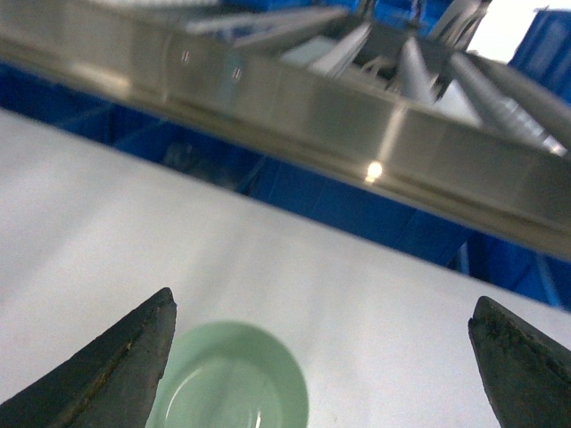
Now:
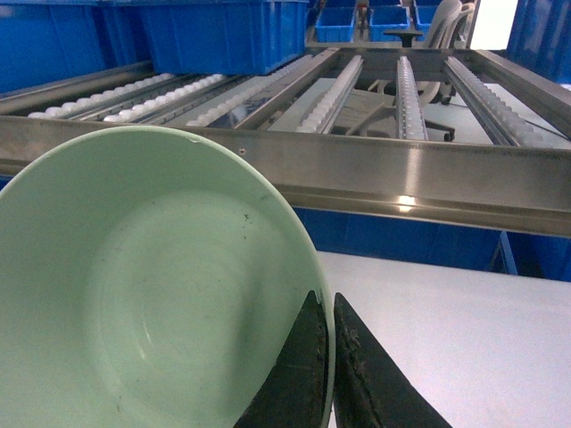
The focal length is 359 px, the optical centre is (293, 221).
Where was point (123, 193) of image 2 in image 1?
out of view
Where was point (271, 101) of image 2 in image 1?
[268, 37]
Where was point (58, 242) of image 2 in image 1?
out of view
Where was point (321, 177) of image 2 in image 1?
[317, 128]
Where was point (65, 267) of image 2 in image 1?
out of view
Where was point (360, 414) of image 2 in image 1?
on the gripper
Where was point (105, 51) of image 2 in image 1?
out of view
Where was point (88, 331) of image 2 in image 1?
out of view
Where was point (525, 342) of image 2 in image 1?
hidden
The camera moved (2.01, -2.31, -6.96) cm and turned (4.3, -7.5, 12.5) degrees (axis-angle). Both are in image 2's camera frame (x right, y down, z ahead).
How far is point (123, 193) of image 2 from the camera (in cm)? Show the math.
Match in image 1: out of view, so can't triangulate
Depth ≈ 12.9 cm
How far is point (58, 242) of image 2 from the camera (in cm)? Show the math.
Match in image 1: out of view, so can't triangulate
Depth ≈ 13.1 cm
